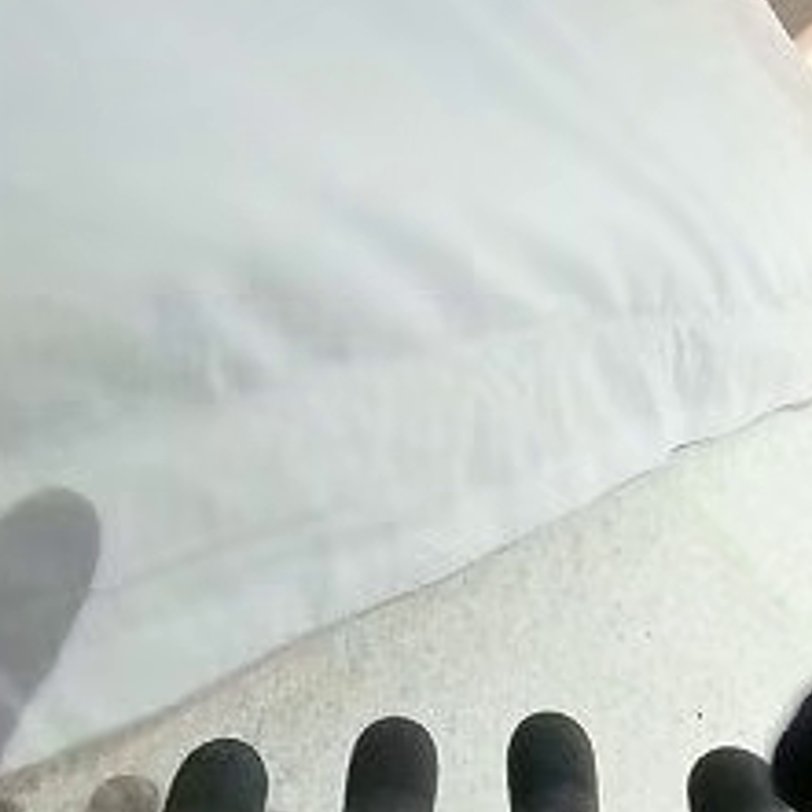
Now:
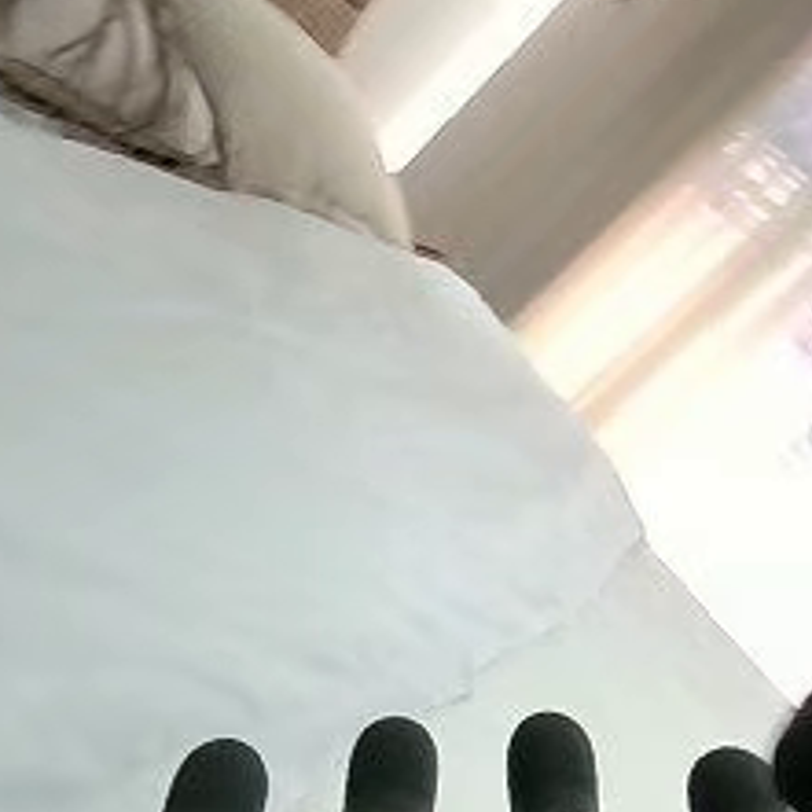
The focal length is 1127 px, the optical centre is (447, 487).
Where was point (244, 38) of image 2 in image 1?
out of view
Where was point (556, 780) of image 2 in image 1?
on the gripper
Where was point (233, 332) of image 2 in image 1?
out of view
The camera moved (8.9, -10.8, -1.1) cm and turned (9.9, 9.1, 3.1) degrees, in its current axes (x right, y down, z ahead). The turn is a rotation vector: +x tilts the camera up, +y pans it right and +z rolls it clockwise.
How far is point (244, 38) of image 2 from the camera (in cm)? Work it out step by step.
Same point in image 1: out of view, so can't triangulate
Estimated depth ≈ 125.2 cm
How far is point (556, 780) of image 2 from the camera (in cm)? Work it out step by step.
Same point in image 1: it moves with the camera, so can't triangulate
Estimated depth ≈ 13.1 cm
